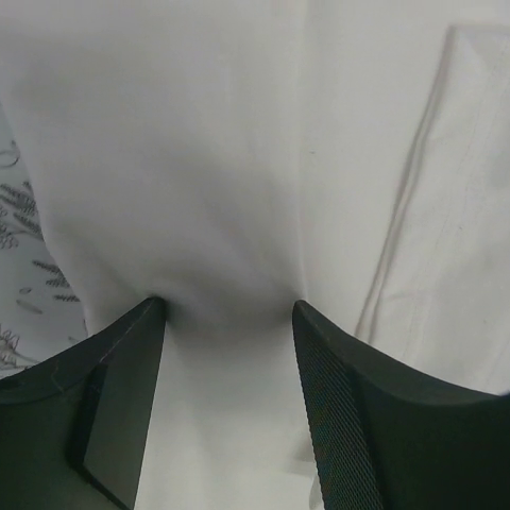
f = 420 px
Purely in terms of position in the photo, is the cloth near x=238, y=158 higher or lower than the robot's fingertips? Higher
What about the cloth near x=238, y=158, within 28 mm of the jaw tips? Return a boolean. False
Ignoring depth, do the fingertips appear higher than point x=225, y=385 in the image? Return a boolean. True
